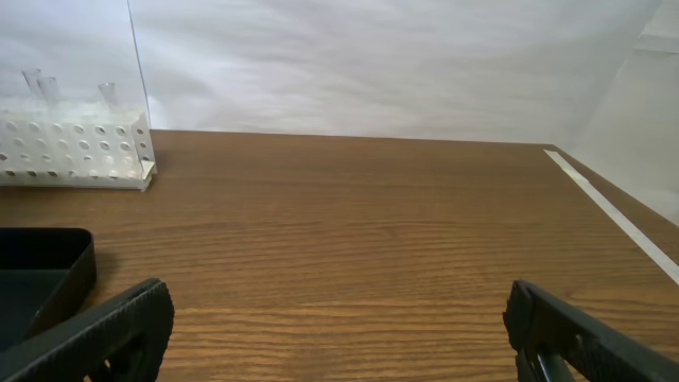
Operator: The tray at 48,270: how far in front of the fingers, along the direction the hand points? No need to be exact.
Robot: 17 cm
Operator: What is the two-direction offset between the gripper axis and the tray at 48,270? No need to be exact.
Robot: 27 cm left and 14 cm down
